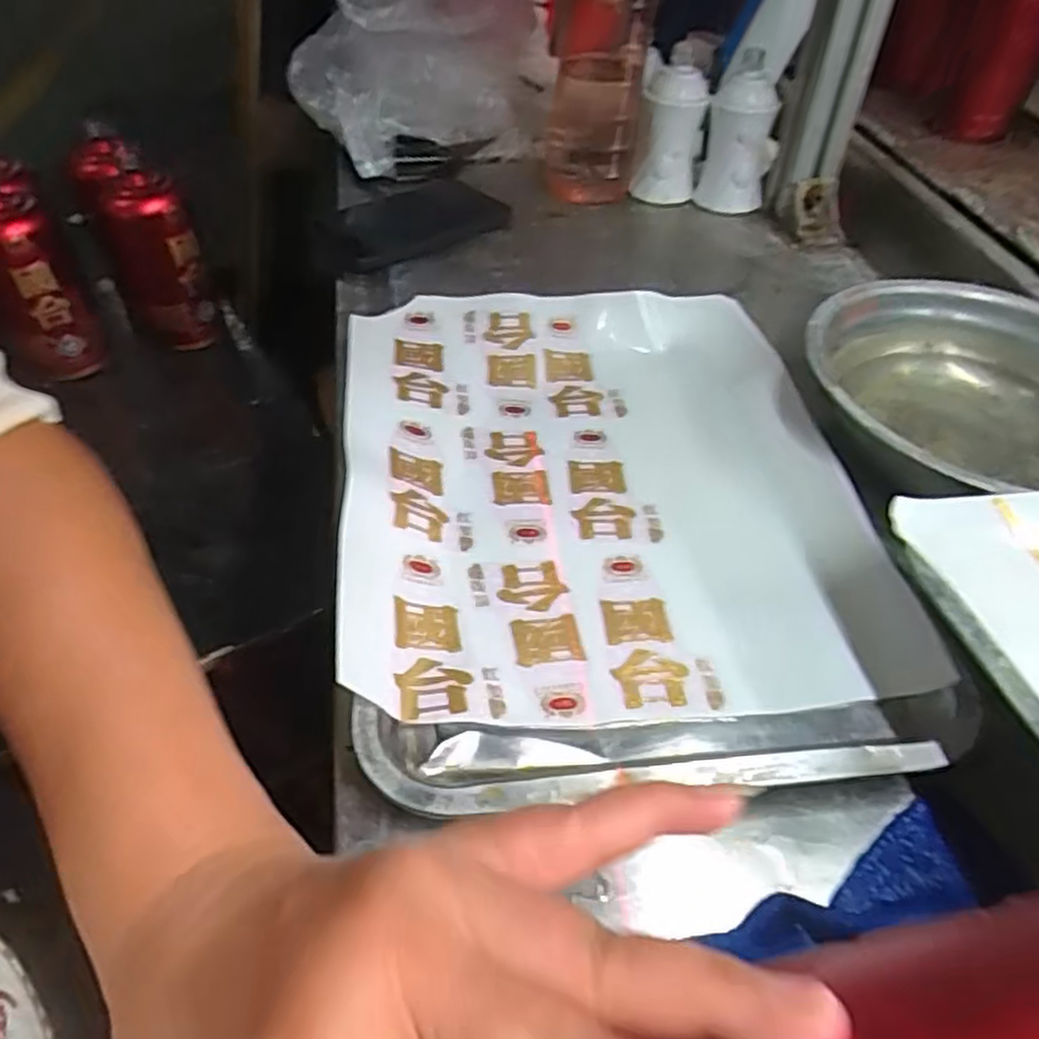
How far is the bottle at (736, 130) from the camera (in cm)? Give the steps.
Edge pixels: (757, 48), (723, 215)
Physical size ≈ 14.7 cm
Size in the image = √((757 − 723)² + (215 − 48)²) = 170 px
Focal length ≈ 750 px
Depth = focal length × physical size / size in the image = 750 × 14.7 / 170 = 64.9 cm
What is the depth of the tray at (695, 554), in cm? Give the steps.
Edge pixels: (337, 679), (967, 679)
Physical size ≈ 33.2 cm
Size in the image = 967 − 337 = 630 px
Depth = focal length × physical size / size in the image = 750 × 33.2 / 630 = 39.5 cm
